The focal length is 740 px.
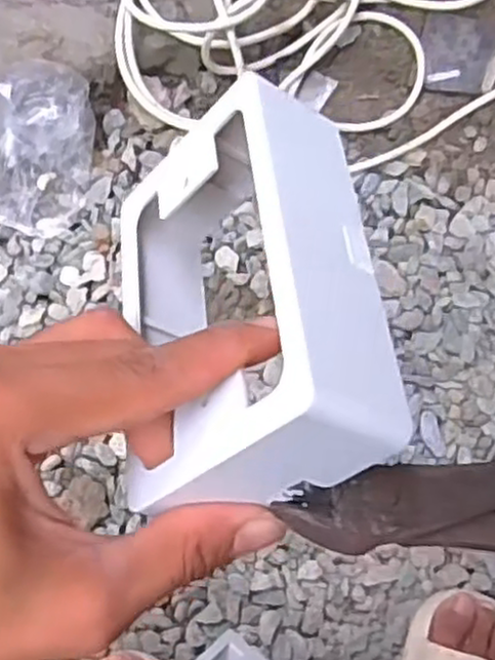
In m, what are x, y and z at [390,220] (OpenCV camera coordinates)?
(0.153, -0.116, 0.795)

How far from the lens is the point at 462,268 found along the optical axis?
2.532 feet

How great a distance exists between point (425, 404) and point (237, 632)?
0.280 metres

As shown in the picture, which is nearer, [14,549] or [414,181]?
[14,549]

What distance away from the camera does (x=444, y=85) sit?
32.78 inches

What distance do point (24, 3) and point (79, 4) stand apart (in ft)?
0.187

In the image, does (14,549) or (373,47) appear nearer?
(14,549)

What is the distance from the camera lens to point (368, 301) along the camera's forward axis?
21.1cm

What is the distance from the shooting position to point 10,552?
17.4 cm

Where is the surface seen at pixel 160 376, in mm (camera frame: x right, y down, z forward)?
(-21, 12, 183)

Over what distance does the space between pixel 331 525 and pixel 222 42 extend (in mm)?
662

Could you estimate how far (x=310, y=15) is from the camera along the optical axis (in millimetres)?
822

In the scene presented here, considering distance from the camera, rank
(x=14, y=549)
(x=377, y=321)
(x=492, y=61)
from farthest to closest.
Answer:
(x=492, y=61)
(x=377, y=321)
(x=14, y=549)

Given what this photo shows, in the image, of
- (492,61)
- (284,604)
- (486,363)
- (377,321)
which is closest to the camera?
(377,321)

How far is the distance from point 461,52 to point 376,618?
0.605 meters

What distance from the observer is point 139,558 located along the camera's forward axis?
0.194 m

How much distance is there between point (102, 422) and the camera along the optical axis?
179mm

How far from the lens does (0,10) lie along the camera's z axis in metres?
0.793

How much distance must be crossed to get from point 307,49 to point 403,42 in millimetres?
110

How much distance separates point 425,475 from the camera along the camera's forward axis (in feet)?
0.731

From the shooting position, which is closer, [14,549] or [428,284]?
[14,549]

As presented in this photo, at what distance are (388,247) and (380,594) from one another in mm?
349

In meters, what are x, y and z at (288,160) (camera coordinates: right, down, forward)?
(0.012, -0.049, 0.219)
